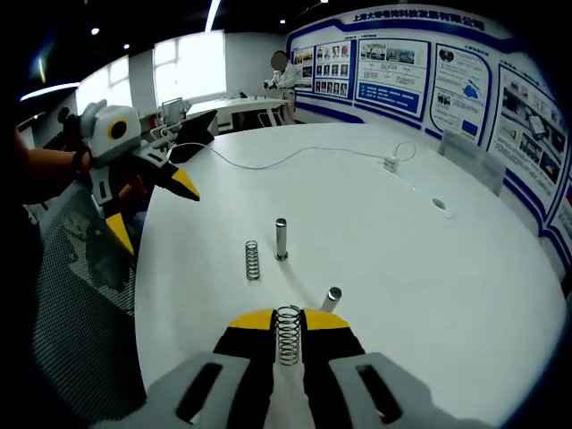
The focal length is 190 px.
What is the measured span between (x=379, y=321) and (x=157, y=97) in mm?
4848

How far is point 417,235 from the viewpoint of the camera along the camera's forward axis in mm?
267

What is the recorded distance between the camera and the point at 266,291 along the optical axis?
198mm

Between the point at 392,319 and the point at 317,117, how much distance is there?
12.786 feet

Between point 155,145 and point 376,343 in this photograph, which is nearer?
point 376,343

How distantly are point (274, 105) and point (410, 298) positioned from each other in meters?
2.25

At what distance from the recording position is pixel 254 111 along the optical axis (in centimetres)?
225.6

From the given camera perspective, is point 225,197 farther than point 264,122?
No

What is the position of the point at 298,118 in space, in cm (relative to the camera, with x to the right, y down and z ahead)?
(21.9, -242.2, 398.1)

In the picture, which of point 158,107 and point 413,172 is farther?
point 158,107

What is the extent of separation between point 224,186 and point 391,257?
0.33 metres

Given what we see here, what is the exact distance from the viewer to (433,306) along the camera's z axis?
0.559 ft

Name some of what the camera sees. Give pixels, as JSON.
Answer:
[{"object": "spring", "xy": [287, 336]}]

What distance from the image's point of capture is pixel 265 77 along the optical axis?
3.48 meters

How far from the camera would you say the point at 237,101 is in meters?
2.11

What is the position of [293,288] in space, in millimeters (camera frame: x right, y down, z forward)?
(4, 76, 203)

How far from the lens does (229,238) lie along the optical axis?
10.17 inches

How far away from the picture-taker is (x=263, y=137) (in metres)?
0.63
